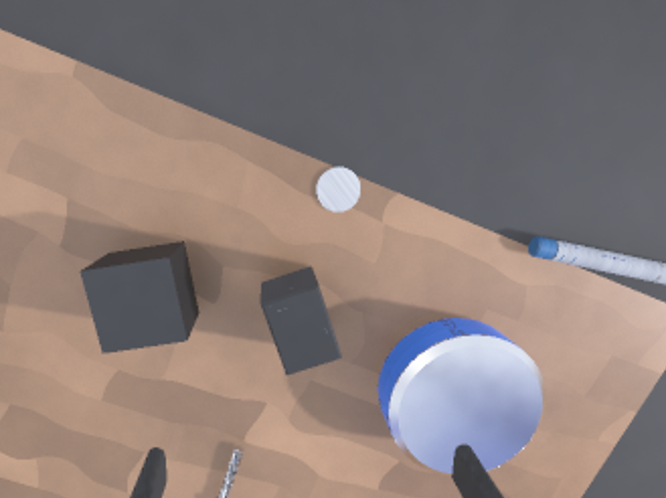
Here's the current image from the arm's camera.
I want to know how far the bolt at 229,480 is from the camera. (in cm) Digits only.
27.8
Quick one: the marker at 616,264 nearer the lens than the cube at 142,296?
nope
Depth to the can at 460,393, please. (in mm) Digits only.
254
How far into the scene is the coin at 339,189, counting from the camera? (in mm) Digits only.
258
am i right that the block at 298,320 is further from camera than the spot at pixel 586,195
nope
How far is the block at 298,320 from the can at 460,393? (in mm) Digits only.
96
